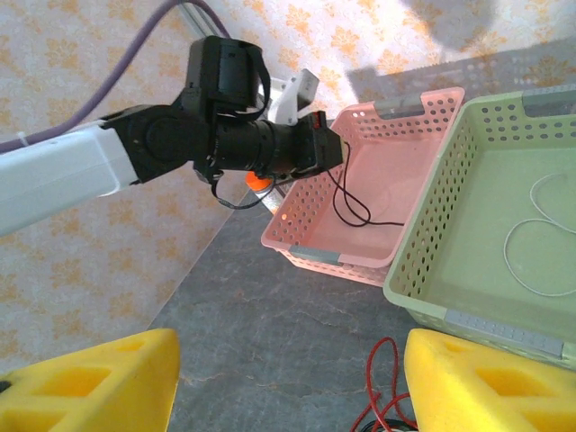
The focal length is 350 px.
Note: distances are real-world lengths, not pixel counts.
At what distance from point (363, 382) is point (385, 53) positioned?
501 mm

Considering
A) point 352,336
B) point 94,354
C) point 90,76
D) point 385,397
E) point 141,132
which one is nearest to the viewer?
point 94,354

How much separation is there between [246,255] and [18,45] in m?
0.492

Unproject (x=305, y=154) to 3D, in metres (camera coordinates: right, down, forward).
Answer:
(0.016, -0.066, 0.397)

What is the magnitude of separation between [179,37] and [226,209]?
379 mm

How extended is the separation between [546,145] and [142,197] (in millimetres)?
673

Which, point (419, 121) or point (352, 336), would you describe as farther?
point (419, 121)

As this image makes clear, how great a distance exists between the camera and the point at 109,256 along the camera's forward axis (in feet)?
2.200

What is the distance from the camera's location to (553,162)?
1.374 ft

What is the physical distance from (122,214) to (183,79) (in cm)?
30.4

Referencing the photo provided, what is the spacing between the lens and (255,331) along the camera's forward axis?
0.509 m

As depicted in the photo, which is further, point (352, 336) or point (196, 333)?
point (196, 333)

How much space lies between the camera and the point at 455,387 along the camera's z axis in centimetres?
6.7

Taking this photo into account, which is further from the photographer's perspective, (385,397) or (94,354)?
(385,397)

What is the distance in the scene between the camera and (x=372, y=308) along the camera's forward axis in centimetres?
43.3

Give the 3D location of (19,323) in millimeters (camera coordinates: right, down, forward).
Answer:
(-456, 185, 584)

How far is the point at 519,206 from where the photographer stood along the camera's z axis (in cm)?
40.7

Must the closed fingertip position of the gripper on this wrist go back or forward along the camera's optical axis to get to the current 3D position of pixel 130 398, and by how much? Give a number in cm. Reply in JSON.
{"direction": "back", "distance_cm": 2.7}

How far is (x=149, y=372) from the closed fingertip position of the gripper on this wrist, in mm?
36

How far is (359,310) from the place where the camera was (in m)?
0.440

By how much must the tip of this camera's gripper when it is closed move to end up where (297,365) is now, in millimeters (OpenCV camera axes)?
(7, 155, 344)

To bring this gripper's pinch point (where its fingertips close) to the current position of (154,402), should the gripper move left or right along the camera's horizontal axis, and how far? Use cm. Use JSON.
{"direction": "left", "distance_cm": 3.1}

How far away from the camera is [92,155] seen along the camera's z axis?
276mm

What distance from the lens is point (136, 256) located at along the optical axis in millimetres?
706

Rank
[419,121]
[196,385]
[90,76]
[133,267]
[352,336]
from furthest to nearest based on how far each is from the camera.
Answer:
[133,267] → [90,76] → [419,121] → [196,385] → [352,336]

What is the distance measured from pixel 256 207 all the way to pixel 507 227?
45.1cm

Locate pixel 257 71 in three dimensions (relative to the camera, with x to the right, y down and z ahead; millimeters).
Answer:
(-33, -140, 347)
